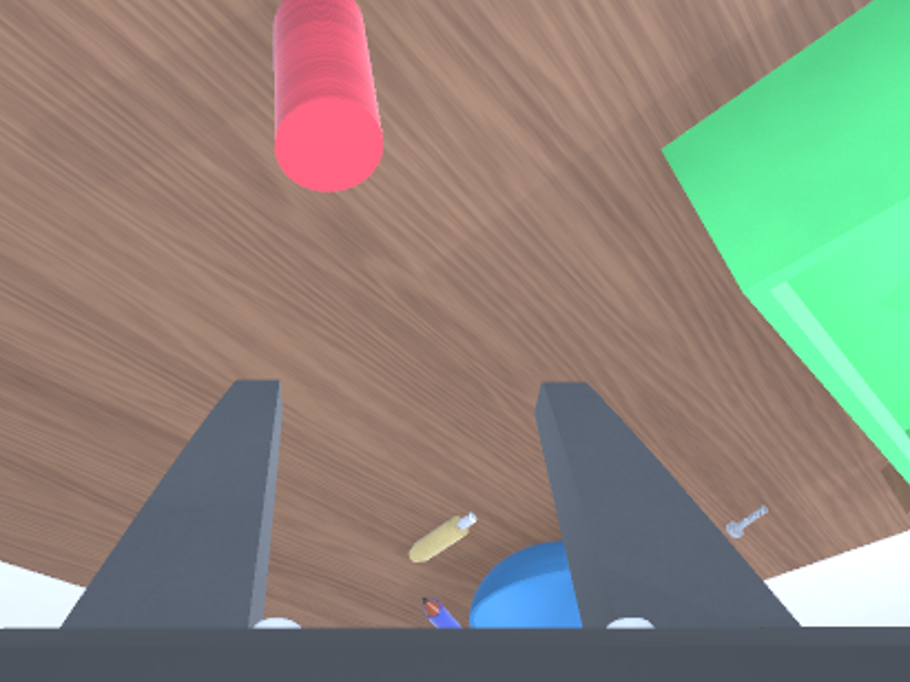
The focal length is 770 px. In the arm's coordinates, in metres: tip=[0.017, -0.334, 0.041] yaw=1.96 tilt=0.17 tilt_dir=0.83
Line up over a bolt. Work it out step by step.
Bolt: pixel (742, 523)
Where the gripper would land: (375, 163)
Offset right in the image: about 0.225 m
Offset up in the image: about -0.289 m
Image right, in the arm's axes = (cos(yaw), sin(yaw)) = (cos(1.96), sin(1.96)) = (-0.379, 0.925)
Image up, in the arm's axes = (-sin(yaw), cos(yaw)) = (-0.925, -0.379)
Move = offset right * image right + offset up * image up = 0.225 * (-0.379, 0.925) + (-0.289) * (-0.925, -0.379) = (0.182, 0.318) m
Goal = tip + move = (0.017, -0.334) + (0.182, 0.318) = (0.199, -0.016) m
Distance to move = sqrt(0.182^2 + 0.318^2) = 0.366 m
Lined up already (within 0.02 m)? 0.366 >= 0.02, so no
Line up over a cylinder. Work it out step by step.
Cylinder: pixel (324, 91)
Where the gripper would land: (375, 163)
Offset right in the image: about -0.012 m
Offset up in the image: about 0.017 m
Image right, in the arm's axes = (cos(yaw), sin(yaw)) = (cos(1.96), sin(1.96)) = (-0.379, 0.925)
Image up, in the arm's axes = (-sin(yaw), cos(yaw)) = (-0.925, -0.379)
Move = offset right * image right + offset up * image up = -0.012 * (-0.379, 0.925) + 0.017 * (-0.925, -0.379) = (-0.011, -0.018) m
Goal = tip + move = (0.017, -0.334) + (-0.011, -0.018) = (0.006, -0.352) m
Distance to move = sqrt((-0.011)^2 + (-0.018)^2) = 0.021 m
Lined up already (within 0.02 m)? 0.021 >= 0.02, so no
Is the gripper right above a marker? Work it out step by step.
Marker: pixel (437, 614)
Where the gripper would land: (375, 163)
Offset right in the image: about 0.055 m
Offset up in the image: about -0.375 m
Image right, in the arm's axes = (cos(yaw), sin(yaw)) = (cos(1.96), sin(1.96)) = (-0.379, 0.925)
Image up, in the arm's axes = (-sin(yaw), cos(yaw)) = (-0.925, -0.379)
Move = offset right * image right + offset up * image up = 0.055 * (-0.379, 0.925) + (-0.375) * (-0.925, -0.379) = (0.326, 0.193) m
Goal = tip + move = (0.017, -0.334) + (0.326, 0.193) = (0.343, -0.141) m
Distance to move = sqrt(0.326^2 + 0.193^2) = 0.379 m
Lined up (within 0.02 m)? 0.379 >= 0.02, so no
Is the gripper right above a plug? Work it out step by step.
Plug: pixel (441, 539)
Where the gripper would land: (375, 163)
Offset right in the image: about 0.048 m
Offset up in the image: about -0.276 m
Image right, in the arm's axes = (cos(yaw), sin(yaw)) = (cos(1.96), sin(1.96)) = (-0.379, 0.925)
Image up, in the arm's axes = (-sin(yaw), cos(yaw)) = (-0.925, -0.379)
Move = offset right * image right + offset up * image up = 0.048 * (-0.379, 0.925) + (-0.276) * (-0.925, -0.379) = (0.237, 0.149) m
Goal = tip + move = (0.017, -0.334) + (0.237, 0.149) = (0.254, -0.185) m
Distance to move = sqrt(0.237^2 + 0.149^2) = 0.280 m
Lined up (within 0.02 m)? 0.280 >= 0.02, so no
